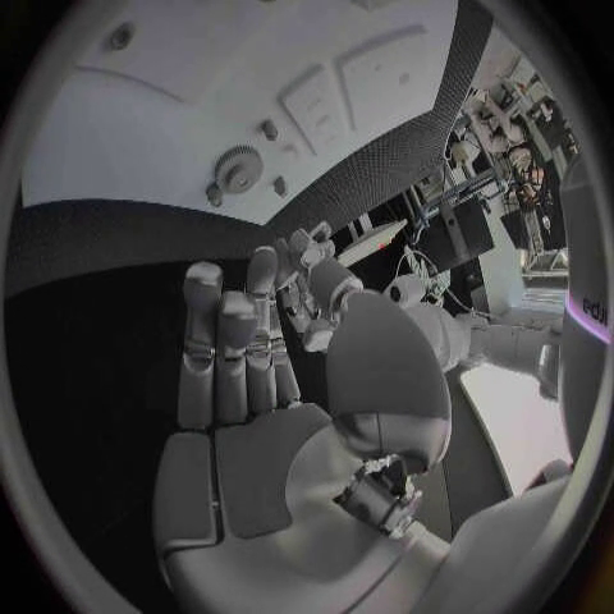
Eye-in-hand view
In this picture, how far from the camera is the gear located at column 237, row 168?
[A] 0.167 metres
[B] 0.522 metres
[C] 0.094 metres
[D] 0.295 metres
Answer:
A
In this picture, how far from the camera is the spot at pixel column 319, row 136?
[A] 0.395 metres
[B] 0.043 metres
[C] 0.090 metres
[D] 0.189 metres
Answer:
D
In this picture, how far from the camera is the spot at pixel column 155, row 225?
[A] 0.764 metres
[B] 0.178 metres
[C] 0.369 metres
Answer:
B
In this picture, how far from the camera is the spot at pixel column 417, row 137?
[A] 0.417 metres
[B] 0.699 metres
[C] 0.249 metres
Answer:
C
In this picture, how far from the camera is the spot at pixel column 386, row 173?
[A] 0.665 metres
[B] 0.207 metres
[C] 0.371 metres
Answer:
C
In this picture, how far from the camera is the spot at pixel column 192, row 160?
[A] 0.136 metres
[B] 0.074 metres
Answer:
A
